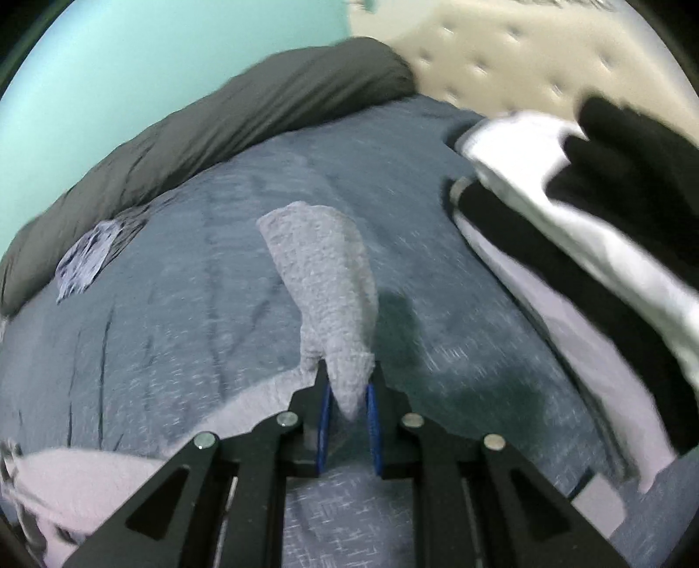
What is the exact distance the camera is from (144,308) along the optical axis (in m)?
0.31

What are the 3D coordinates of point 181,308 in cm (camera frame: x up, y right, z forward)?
(-1.4, -21.2, 29.3)

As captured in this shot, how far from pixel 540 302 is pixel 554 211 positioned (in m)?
0.07

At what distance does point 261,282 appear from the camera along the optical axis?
11.59 inches

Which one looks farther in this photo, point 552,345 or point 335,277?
point 552,345

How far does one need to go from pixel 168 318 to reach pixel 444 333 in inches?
12.60

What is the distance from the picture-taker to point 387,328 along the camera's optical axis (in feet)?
0.77

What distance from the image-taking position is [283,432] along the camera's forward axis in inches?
2.71

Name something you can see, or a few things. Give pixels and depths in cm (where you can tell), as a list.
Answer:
- long dark grey bolster (219,131): 50.9 cm
- bedspread (175,284): 32.3 cm
- crumpled blue cloth (88,258)
- tufted headboard (481,53)
- garment (328,280): 13.6 cm

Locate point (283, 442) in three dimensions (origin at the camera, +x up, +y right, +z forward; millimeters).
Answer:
(-42, -19, 68)

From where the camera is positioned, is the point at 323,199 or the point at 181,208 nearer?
the point at 323,199

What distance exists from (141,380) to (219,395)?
0.12m

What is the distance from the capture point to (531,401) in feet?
0.54

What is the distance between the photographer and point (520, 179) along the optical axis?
164 mm

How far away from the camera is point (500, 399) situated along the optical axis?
173mm

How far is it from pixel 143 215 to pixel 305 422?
2.231 ft

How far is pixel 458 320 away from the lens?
0.735 ft

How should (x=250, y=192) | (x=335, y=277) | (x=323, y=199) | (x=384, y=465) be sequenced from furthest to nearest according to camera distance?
(x=250, y=192), (x=323, y=199), (x=335, y=277), (x=384, y=465)
